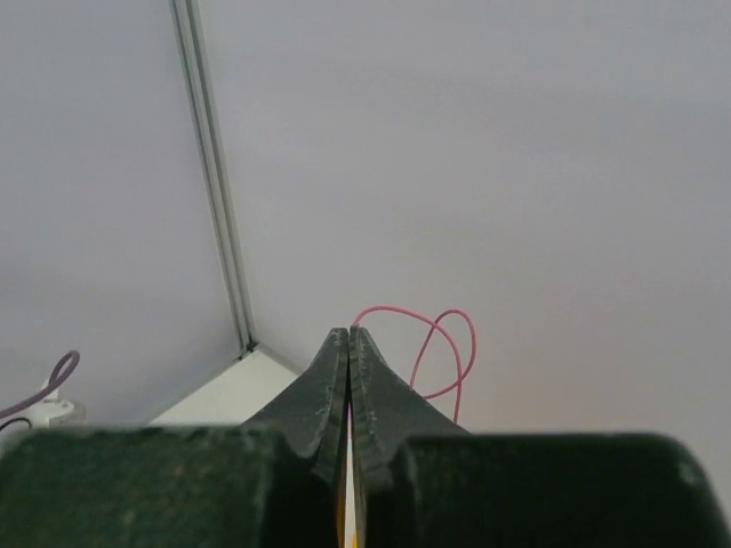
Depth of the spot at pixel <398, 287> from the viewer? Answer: 688 mm
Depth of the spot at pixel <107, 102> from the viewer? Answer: 675 mm
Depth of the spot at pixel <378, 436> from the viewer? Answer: 71 mm
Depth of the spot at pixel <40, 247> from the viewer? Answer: 663 mm
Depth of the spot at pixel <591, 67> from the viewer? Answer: 424 mm
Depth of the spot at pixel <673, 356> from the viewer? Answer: 485 mm
